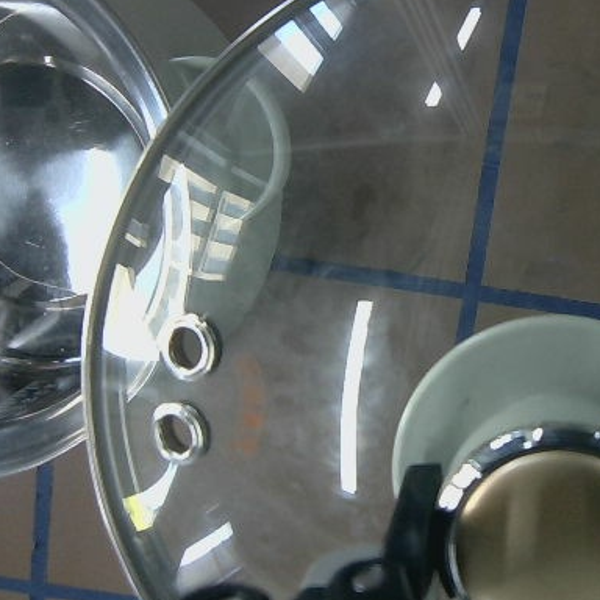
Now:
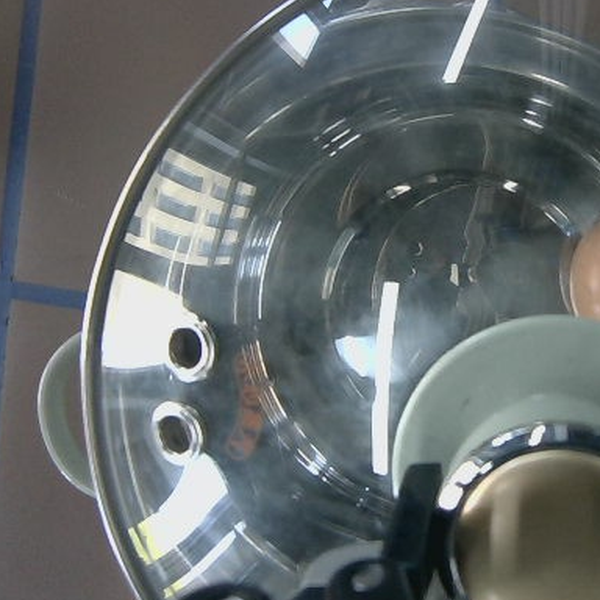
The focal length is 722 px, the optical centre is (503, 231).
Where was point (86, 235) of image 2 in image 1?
out of view
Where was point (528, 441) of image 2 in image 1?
moved
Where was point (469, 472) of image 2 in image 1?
moved
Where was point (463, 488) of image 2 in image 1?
moved
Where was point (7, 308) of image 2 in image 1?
out of view
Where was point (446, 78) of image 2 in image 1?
out of view
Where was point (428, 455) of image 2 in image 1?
moved
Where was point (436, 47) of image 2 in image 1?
out of view
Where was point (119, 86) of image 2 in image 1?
out of view
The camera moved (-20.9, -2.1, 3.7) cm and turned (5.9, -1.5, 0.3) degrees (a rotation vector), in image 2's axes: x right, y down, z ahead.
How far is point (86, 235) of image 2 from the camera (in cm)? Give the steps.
Match in image 1: out of view, so can't triangulate
Estimated depth ≈ 39.0 cm
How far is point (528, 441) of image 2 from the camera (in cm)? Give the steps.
Match in image 1: it moved, so can't triangulate
Estimated depth ≈ 13.1 cm
